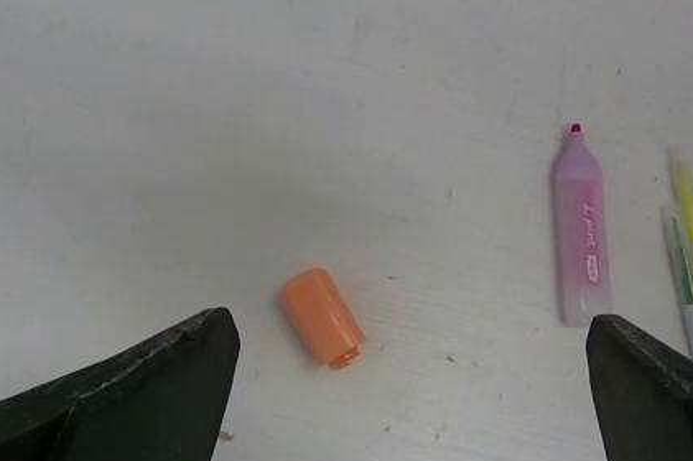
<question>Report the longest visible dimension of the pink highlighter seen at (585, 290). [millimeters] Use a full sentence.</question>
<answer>The span of the pink highlighter seen at (585, 290) along its longest direction is 103 mm.</answer>
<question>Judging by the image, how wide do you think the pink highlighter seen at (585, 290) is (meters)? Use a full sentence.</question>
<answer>To grasp the pink highlighter seen at (585, 290), the gripper must open about 0.023 m.</answer>
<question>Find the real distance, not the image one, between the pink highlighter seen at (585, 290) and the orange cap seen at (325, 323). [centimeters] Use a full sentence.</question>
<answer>The estimated distance from the orange cap seen at (325, 323) to the pink highlighter seen at (585, 290) is 12.5 cm.</answer>
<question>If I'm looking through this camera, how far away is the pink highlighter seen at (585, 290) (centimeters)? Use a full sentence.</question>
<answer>The z-distance from the camera to the pink highlighter seen at (585, 290) is 31.2 cm.</answer>
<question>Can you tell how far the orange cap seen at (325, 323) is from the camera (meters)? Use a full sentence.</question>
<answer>The distance from the camera to the orange cap seen at (325, 323) is 0.282 m.</answer>
